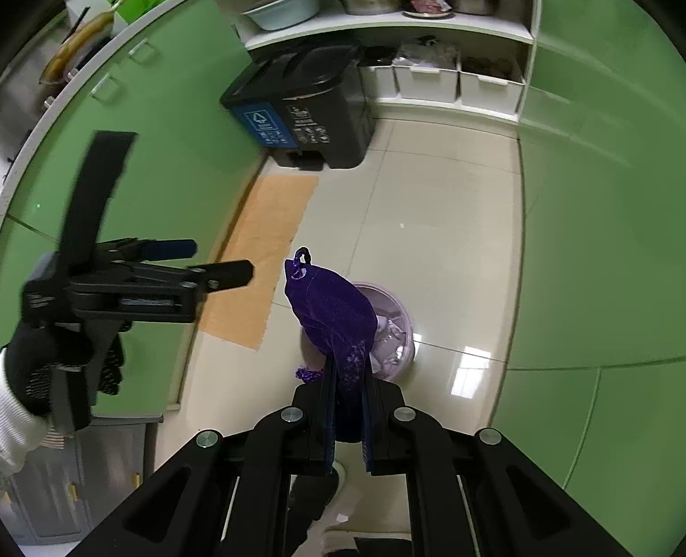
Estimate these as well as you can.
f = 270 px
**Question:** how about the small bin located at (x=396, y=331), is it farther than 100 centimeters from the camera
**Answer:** No.

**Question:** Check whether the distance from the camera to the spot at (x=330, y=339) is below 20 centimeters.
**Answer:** Yes.

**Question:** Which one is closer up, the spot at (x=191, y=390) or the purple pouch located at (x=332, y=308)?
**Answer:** The purple pouch located at (x=332, y=308).

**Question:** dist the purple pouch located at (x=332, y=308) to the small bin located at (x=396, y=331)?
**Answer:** 47.7 centimeters.

